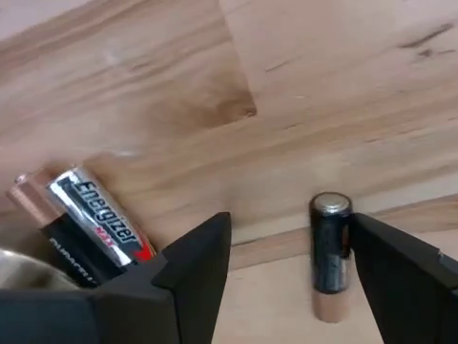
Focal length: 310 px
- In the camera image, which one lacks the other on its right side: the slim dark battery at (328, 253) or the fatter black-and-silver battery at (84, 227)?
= the slim dark battery
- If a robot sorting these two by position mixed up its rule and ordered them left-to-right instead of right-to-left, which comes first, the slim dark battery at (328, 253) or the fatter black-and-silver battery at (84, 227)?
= the fatter black-and-silver battery
